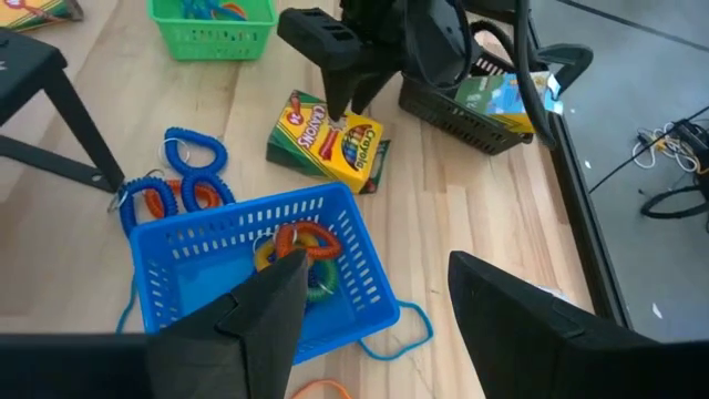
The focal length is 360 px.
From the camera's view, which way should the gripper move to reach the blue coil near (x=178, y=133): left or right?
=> Left
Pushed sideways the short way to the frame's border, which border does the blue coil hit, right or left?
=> Left
